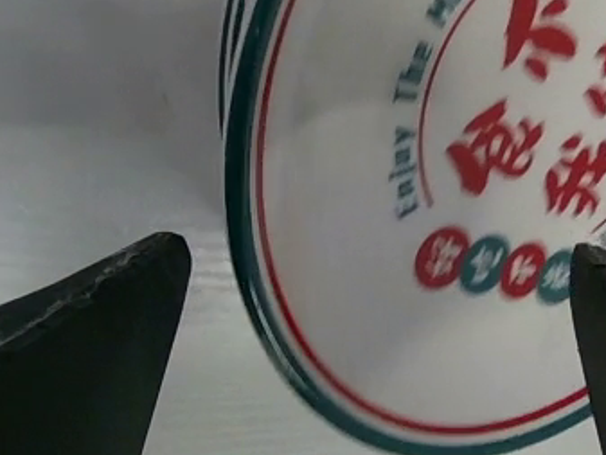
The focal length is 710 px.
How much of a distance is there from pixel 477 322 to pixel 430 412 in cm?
3.0

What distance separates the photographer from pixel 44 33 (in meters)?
0.161

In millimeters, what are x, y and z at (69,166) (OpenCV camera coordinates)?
(-55, -15, 176)

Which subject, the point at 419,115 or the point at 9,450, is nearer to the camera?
the point at 9,450

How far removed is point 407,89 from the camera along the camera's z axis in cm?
16.7

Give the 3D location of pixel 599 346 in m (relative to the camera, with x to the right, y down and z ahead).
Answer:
(0.053, 0.021, 0.122)

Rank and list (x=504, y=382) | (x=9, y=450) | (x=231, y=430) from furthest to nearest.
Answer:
1. (x=231, y=430)
2. (x=504, y=382)
3. (x=9, y=450)

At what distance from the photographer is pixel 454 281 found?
19.8 centimetres

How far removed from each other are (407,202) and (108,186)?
74 mm

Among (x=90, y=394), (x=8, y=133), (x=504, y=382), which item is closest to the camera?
(x=90, y=394)

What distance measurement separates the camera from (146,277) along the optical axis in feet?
0.444

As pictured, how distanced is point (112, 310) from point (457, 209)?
101 millimetres

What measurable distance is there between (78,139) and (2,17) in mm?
32

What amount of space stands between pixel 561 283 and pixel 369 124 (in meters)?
0.094

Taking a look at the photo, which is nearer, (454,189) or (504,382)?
(454,189)

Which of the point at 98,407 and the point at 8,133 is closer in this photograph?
the point at 98,407

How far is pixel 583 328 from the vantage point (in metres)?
0.131

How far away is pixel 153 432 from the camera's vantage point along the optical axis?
8.71 inches

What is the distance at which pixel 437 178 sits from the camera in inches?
7.17

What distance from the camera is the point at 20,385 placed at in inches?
3.73

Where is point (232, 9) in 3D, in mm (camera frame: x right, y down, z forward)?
(-17, -53, 172)

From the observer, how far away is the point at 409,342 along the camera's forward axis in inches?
7.64

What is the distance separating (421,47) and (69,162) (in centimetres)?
8.8
